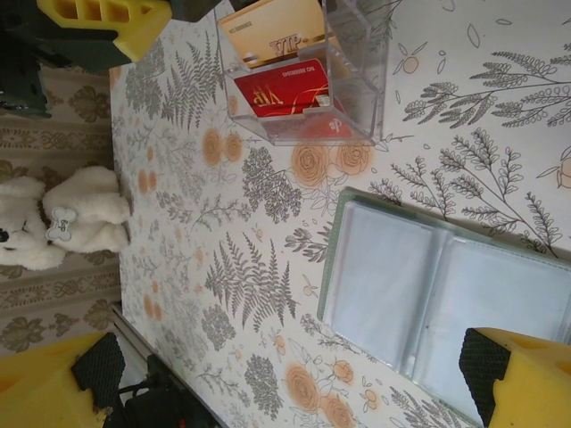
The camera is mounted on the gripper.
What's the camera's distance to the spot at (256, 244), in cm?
33 cm
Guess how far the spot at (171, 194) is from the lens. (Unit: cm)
46 cm
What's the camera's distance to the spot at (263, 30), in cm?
22 cm
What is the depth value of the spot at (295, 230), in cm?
29 cm
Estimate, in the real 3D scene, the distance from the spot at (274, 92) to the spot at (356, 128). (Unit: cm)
7 cm
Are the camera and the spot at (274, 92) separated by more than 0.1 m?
yes
